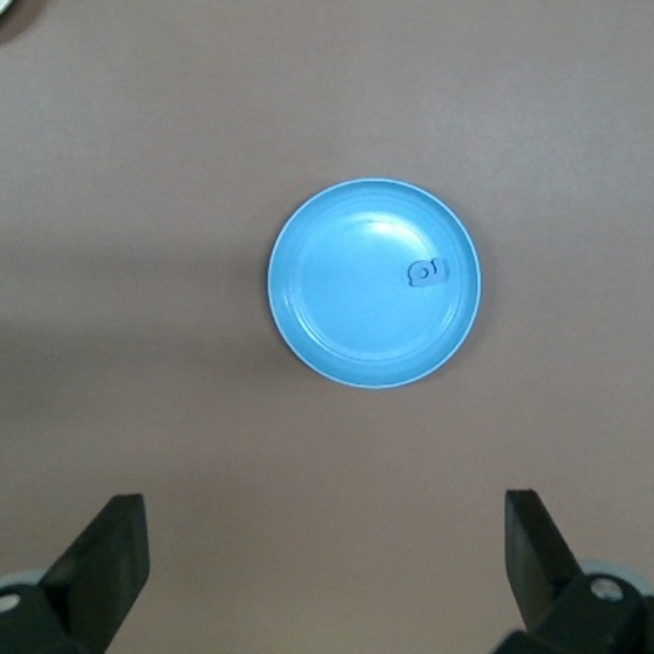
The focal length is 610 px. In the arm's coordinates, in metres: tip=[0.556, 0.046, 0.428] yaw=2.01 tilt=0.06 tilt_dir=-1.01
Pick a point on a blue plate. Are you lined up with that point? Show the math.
Blue plate: pixel (372, 263)
Going straight down, the gripper lands at: (379, 286)
Gap right in the image ≈ -0.005 m
Gap up in the image ≈ 0.021 m
Image right, in the arm's axes = (cos(yaw), sin(yaw)) = (cos(2.01), sin(2.01)) = (-0.425, 0.905)
Image up, in the arm's axes = (-sin(yaw), cos(yaw)) = (-0.905, -0.425)
Move = gap right × image right + gap up × image up = -0.005 × (-0.425, 0.905) + 0.021 × (-0.905, -0.425) = (-0.017, -0.013) m
Goal = tip + move = (0.556, 0.046) + (-0.017, -0.013) = (0.539, 0.033) m
Distance to move = √((-0.017)² + (-0.013)²) = 0.021 m
Lined up (within 0.02 m)? 0.021 ≥ 0.02, so no
